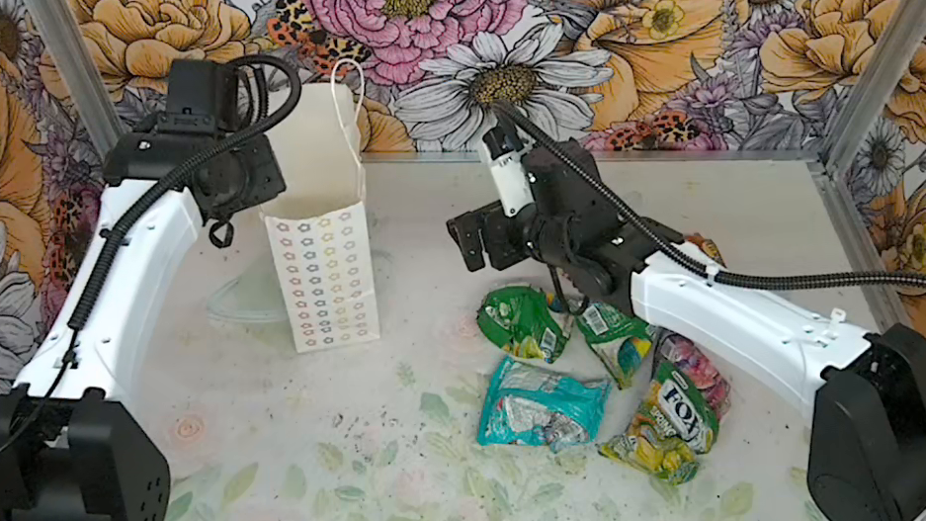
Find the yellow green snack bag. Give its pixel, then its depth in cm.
(685, 402), 85.0 cm
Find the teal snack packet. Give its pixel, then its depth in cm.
(525, 404), 90.0 cm
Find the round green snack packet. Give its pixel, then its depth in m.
(516, 317), 0.971 m
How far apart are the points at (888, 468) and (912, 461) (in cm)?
3.7
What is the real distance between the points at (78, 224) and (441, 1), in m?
0.644
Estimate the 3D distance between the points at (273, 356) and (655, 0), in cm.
72.1
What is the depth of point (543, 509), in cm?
87.7
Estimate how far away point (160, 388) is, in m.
0.976
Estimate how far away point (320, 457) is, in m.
0.914
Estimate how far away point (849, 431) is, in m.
0.475
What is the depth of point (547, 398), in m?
0.909
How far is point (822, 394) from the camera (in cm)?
48.3
